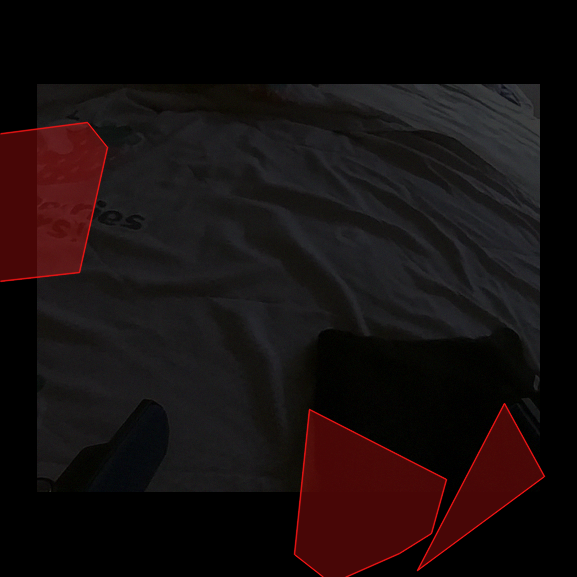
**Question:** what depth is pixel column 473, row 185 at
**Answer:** I'd say 497mm.

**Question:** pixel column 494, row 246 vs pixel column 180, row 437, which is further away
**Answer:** Pixel column 494, row 246, it's more distant.

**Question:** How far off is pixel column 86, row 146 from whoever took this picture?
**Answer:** Approximately 344mm.

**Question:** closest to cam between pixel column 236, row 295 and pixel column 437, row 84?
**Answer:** pixel column 236, row 295

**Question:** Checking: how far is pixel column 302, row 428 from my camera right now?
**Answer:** 227mm, roughly.

